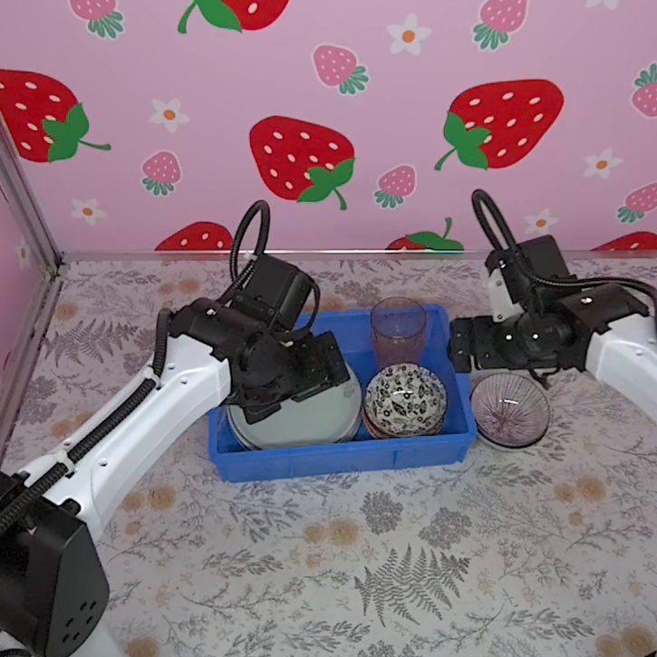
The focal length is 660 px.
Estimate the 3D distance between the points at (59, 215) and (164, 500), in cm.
57.6
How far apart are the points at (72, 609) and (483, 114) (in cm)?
90.3
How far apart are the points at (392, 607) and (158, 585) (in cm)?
30.6
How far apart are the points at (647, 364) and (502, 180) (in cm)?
65.4
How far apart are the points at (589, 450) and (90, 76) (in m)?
0.937
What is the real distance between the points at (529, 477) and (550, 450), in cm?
5.8
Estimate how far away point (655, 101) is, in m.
1.044
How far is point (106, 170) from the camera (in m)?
1.122
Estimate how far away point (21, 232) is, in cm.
118.9
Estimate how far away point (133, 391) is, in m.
0.519
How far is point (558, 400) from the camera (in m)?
1.046
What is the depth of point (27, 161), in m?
1.111
